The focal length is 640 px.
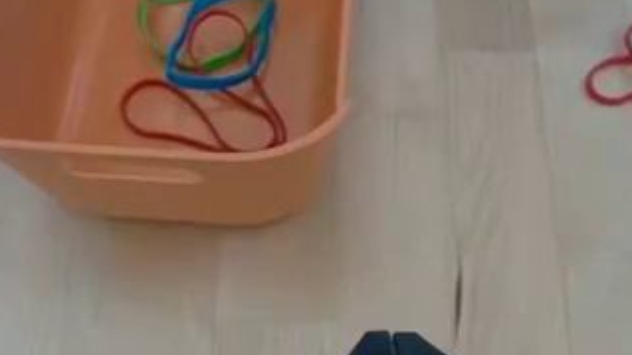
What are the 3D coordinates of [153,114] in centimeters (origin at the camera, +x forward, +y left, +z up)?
(29.2, 7.3, 2.8)

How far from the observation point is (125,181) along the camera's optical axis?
0.223m

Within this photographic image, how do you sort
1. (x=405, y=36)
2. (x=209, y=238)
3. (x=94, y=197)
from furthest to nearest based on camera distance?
1. (x=405, y=36)
2. (x=209, y=238)
3. (x=94, y=197)

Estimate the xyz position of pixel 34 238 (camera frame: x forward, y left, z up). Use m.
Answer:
(0.267, 0.118, -0.026)

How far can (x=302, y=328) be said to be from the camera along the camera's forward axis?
248 millimetres

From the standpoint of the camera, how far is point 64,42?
299 millimetres

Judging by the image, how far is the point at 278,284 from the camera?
257mm

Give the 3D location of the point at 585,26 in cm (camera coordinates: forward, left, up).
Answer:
(31.9, -13.0, 7.2)

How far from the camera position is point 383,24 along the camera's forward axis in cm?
32.0

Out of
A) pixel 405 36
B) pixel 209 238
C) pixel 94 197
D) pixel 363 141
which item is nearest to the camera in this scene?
pixel 94 197

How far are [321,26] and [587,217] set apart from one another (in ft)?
0.485

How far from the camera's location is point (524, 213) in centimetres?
27.1

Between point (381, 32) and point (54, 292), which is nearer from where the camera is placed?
point (54, 292)

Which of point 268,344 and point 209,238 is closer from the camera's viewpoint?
point 268,344

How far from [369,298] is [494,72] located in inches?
4.95

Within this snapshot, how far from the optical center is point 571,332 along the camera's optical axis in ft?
0.809

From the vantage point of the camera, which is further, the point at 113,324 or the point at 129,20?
the point at 129,20

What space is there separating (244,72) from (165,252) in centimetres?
9.0

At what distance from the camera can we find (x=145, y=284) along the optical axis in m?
0.257

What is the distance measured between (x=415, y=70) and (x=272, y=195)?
4.37 inches

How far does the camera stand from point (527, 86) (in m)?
0.302

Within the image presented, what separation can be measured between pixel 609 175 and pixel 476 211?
6.2 centimetres

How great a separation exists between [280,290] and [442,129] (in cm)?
10.3
